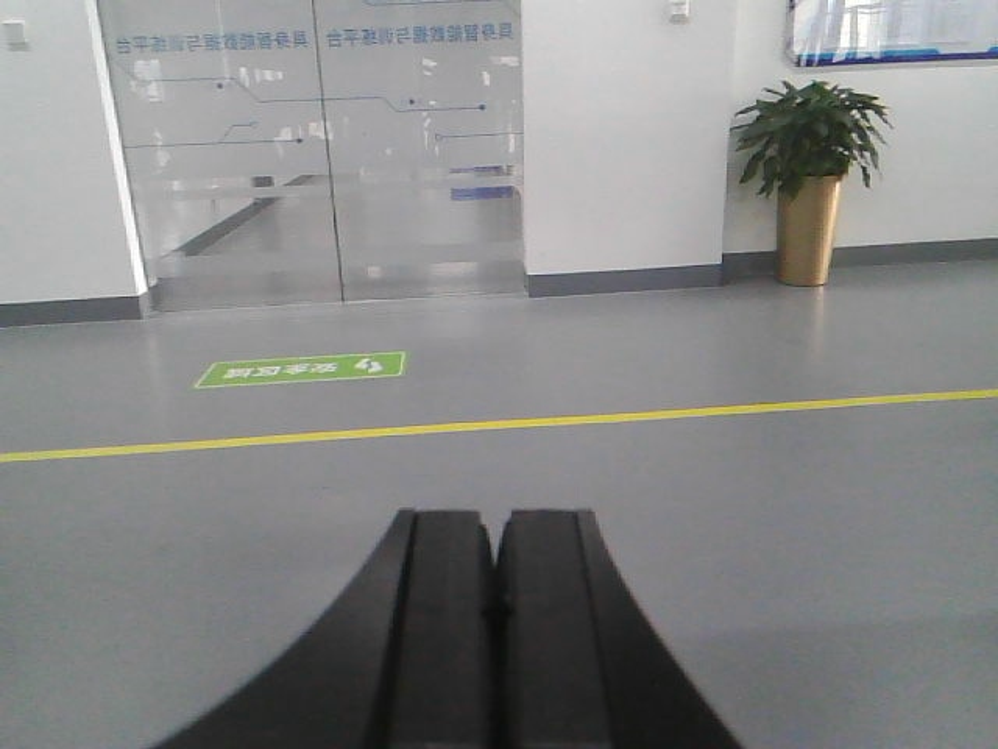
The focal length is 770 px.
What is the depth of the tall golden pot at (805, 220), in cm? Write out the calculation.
Physical size ≈ 48.9 cm
Opposite edges: (797, 284), (811, 179)
Size in pixels = √((811 − 797)² + (284 − 179)²) = 106 px
Depth = focal length × physical size ÷ size in pixels = 770 × 48.9 ÷ 106 = 355.2 cm
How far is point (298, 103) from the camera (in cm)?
340.9
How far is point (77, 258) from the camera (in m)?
3.475
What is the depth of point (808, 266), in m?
3.636
